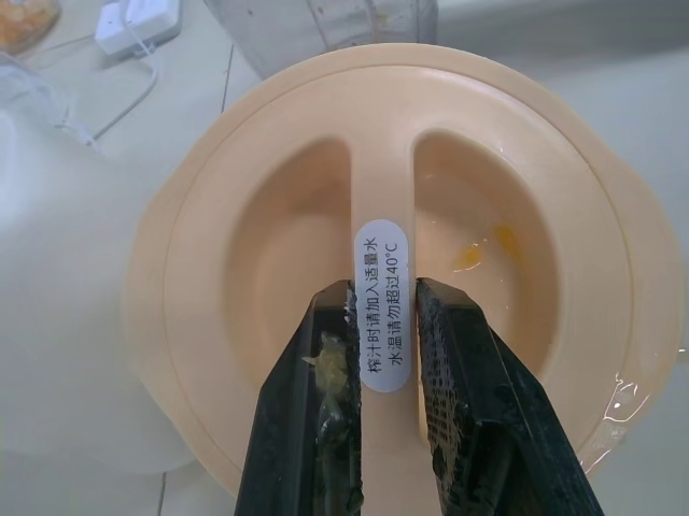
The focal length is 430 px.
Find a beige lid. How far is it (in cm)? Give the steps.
Location: (434, 140)
Edges: (128, 279), (676, 246)
Apparent span = sqrt((676 - 128)**2 + (279 - 246)**2) = 549 px
Actual span ~ 14.1 cm
Depth = focal length * actual span / apparent span = 430 * 14.1 / 549 = 11.0 cm
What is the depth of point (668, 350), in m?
0.098
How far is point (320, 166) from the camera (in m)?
0.120
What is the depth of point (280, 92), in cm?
12.0
